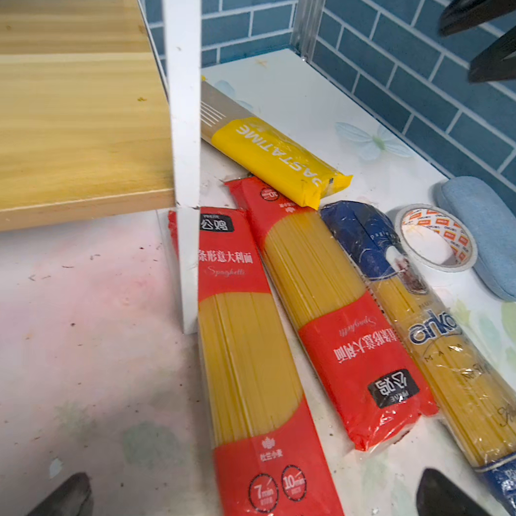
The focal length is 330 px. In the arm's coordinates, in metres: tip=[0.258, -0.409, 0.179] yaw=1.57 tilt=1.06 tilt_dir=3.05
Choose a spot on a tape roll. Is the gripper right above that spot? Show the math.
Tape roll: at (419, 219)
Going straight down, the gripper lands at: (222, 499)
Error right in the picture ~ 0.221 m
Error up in the picture ~ 0.263 m
Picture right, in the arm's axes = (cos(yaw), sin(yaw)) = (cos(1.57), sin(1.57)) = (0.001, 1.000)
Picture up, in the arm's axes = (-sin(yaw), cos(yaw)) = (-1.000, 0.001)
Move = error right * picture right + error up * picture up = 0.221 * (0.001, 1.000) + 0.263 * (-1.000, 0.001) = (-0.263, 0.221) m
New position = tip + move = (0.258, -0.409) + (-0.263, 0.221) = (-0.005, -0.188) m
Distance to move = sqrt((-0.263)**2 + 0.221**2) = 0.344 m
Lined up (within 0.02 m)? 0.344 >= 0.02, so no
